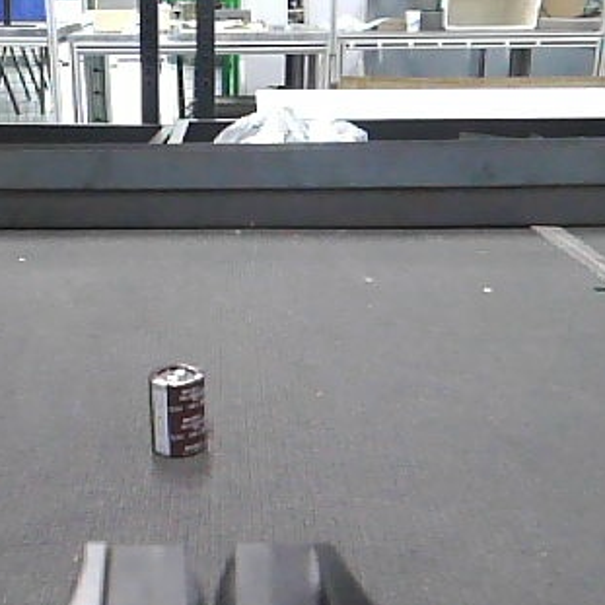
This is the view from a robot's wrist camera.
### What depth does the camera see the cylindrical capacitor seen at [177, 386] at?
48.2 cm, roughly.

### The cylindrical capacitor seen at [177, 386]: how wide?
I'd estimate 2.6 cm.

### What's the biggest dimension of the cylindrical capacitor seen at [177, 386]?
close to 4.8 cm

